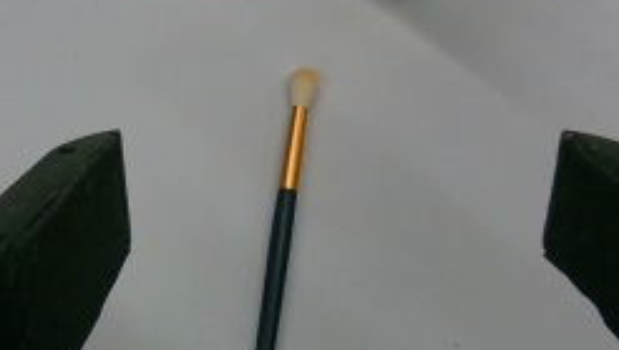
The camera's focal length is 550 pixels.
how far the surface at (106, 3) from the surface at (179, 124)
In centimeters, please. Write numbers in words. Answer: six centimetres
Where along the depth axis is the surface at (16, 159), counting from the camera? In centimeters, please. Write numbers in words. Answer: twenty centimetres
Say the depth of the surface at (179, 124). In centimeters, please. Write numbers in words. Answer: twenty-two centimetres
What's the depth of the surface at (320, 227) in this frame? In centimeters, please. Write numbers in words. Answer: twenty-one centimetres
